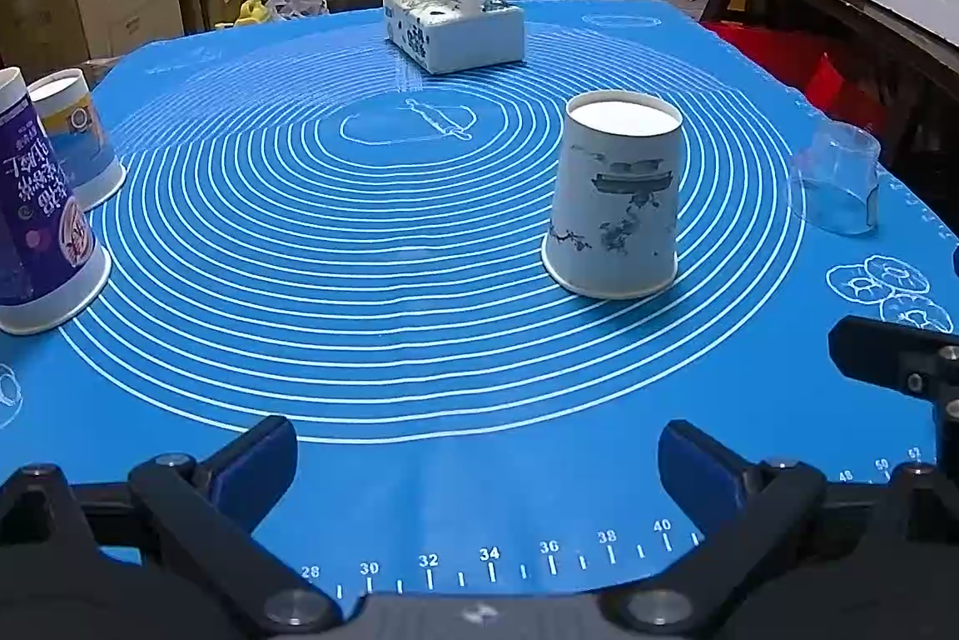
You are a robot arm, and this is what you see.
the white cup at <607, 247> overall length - 0.097 m
